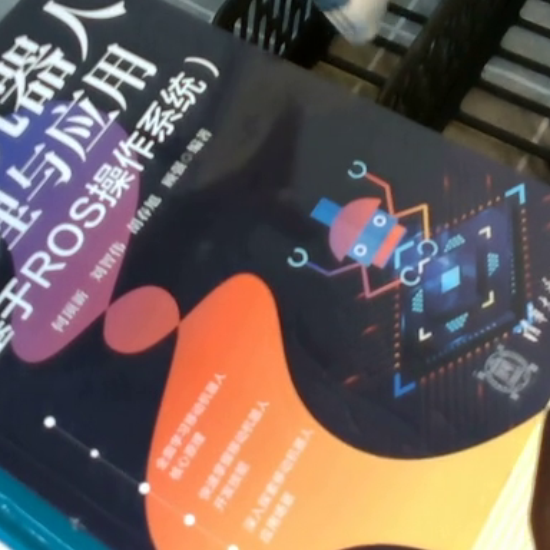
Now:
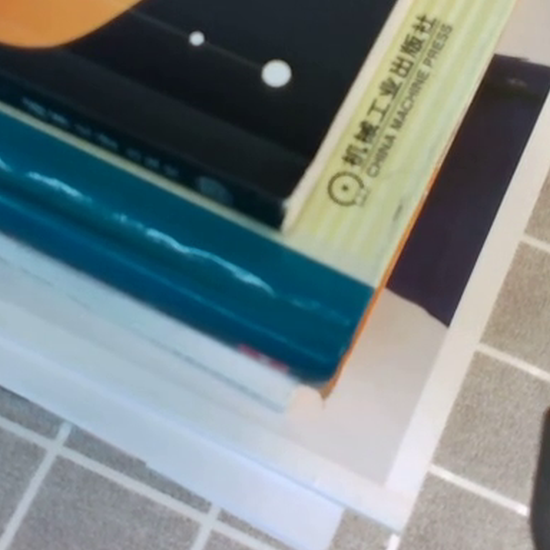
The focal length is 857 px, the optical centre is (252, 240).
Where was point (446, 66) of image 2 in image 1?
out of view
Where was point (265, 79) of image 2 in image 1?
out of view
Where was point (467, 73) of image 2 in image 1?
out of view
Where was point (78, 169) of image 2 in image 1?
out of view
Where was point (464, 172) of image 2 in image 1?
out of view
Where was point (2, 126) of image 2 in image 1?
out of view
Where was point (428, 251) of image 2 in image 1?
out of view
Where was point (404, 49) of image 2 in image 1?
out of view
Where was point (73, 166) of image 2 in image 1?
out of view
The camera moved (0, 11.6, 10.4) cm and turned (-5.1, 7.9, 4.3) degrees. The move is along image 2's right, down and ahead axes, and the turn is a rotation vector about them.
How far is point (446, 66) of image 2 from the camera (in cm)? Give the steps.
In image 1: out of view, so can't triangulate
Estimated depth ≈ 16.5 cm
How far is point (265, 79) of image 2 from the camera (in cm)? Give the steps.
In image 1: out of view, so can't triangulate
Estimated depth ≈ 14.5 cm
